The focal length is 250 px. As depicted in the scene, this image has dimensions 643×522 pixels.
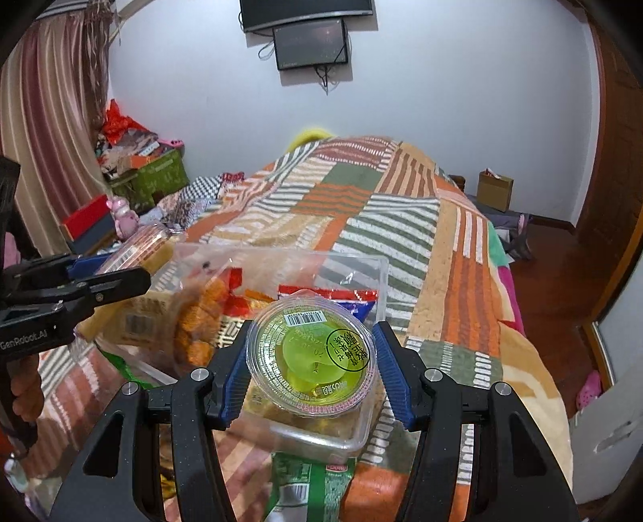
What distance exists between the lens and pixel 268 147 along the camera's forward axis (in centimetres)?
144.5

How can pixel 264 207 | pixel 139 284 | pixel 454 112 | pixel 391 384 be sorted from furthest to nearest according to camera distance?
pixel 454 112, pixel 264 207, pixel 139 284, pixel 391 384

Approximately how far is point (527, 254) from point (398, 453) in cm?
146.7

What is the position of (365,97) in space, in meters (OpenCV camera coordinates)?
(0.255, -0.922, 1.161)

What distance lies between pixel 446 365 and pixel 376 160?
1.587 ft

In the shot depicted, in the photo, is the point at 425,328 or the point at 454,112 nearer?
the point at 425,328

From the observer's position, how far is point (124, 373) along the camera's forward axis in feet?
0.341

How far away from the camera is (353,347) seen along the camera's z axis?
10.3cm

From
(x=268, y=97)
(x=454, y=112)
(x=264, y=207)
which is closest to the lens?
(x=264, y=207)

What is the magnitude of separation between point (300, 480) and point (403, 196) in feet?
1.409

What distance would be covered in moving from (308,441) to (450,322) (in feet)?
0.631

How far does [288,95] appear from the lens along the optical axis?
3.977ft

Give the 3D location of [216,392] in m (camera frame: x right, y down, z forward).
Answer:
(-0.034, 0.042, 0.067)

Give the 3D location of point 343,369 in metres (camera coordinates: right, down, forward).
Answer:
(0.010, 0.046, 0.098)

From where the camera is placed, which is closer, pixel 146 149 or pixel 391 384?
pixel 391 384

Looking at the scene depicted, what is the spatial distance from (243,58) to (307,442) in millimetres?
1687

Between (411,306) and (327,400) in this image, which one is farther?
(411,306)

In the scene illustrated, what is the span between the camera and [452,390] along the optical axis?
63 millimetres

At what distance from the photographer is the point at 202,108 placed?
129.3cm

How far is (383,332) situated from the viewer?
10.1 cm

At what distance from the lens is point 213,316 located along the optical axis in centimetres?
17.3

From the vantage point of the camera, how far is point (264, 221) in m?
0.370

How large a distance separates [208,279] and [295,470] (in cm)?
16.1
